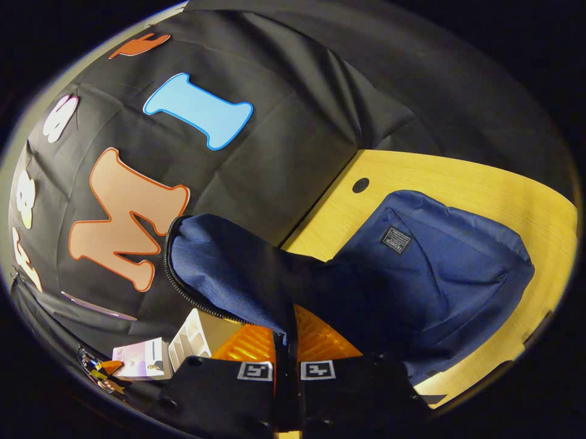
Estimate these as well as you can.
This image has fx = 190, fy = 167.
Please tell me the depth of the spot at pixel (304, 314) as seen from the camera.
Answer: Around 11.4 centimeters.
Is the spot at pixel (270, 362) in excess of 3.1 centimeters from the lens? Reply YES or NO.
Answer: YES
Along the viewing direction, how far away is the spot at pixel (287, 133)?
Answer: Maybe 35.8 centimeters.
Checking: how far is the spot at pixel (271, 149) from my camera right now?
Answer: 36.5 centimeters or so.
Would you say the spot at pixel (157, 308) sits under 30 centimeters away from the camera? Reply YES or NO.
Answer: NO
